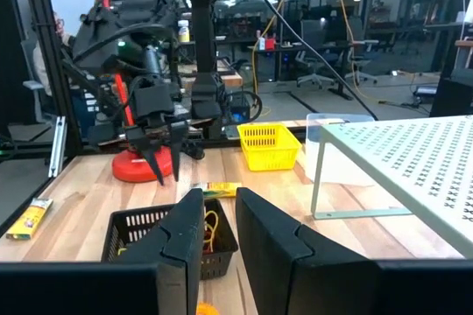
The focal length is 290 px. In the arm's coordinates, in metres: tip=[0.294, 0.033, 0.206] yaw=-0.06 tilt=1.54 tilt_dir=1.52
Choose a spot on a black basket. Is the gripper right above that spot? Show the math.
Black basket: pixel (131, 222)
Going straight down, the gripper lands: below the picture
Offset right in the picture ~ -0.122 m
Offset up in the picture ~ 0.245 m
Picture right, in the arm's axes = (cos(yaw), sin(yaw)) = (cos(-0.06), sin(-0.06)) = (0.998, -0.060)
Picture up, in the arm's axes = (-sin(yaw), cos(yaw)) = (0.060, 0.998)
Move = offset right * picture right + offset up * picture up = -0.122 * (0.998, -0.060) + 0.245 * (0.060, 0.998) = (-0.107, 0.252) m
Target = tip + move = (0.294, 0.033) + (-0.107, 0.252) = (0.187, 0.285) m
Distance to move = sqrt((-0.107)**2 + 0.252**2) = 0.274 m
Lined up (within 0.02 m)? 0.274 >= 0.02, so no
